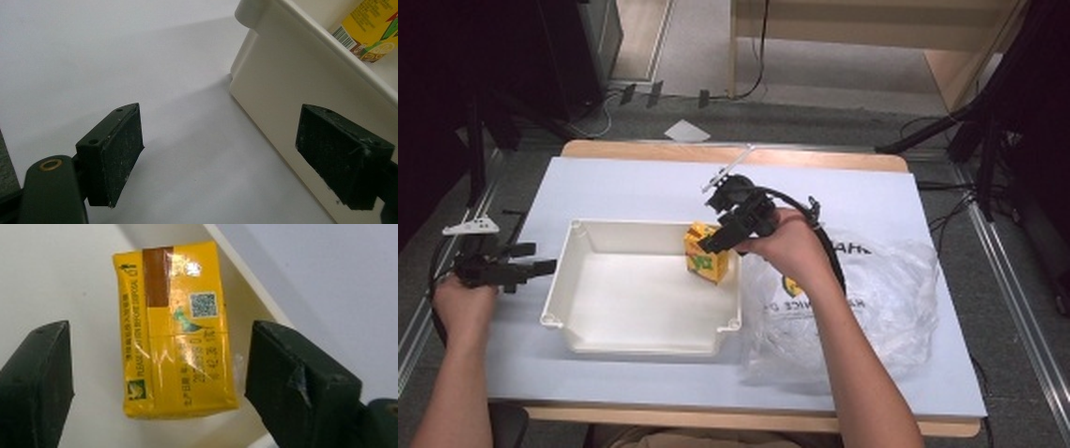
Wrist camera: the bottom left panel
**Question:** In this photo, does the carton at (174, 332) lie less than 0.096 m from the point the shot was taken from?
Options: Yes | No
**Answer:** No

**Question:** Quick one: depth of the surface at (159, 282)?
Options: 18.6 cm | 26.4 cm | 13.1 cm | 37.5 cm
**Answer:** 13.1 cm

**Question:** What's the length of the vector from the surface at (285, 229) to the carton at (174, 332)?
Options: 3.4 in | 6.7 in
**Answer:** 6.7 in

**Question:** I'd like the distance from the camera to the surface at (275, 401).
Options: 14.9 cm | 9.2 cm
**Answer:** 9.2 cm

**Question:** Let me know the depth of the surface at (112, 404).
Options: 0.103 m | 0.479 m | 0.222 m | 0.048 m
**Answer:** 0.222 m

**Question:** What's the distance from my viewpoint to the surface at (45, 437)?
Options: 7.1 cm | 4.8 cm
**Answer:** 7.1 cm

